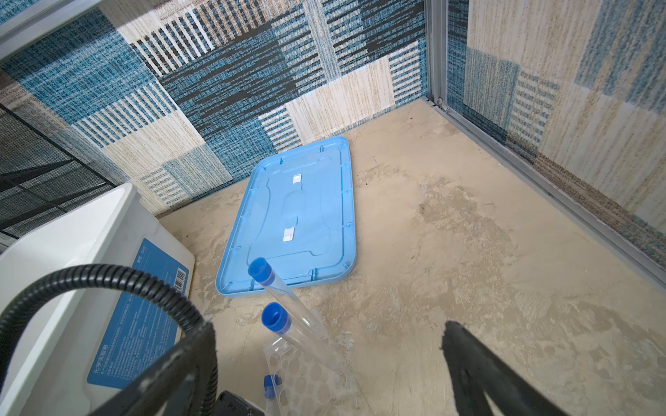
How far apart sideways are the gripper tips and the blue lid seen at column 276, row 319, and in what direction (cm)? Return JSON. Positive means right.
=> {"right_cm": -3}
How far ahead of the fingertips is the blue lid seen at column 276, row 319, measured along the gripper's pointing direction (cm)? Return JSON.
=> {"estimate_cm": 5}
